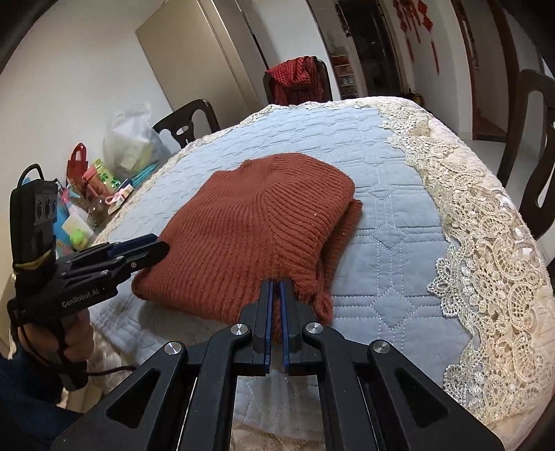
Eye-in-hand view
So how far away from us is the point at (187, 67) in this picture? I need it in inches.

37.3 in

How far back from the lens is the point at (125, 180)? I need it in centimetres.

76.9 cm

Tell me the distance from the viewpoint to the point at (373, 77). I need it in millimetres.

2679 mm

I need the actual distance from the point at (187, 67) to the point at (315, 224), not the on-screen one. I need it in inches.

56.4 in

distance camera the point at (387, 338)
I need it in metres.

0.098 m

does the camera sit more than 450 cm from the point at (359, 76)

no

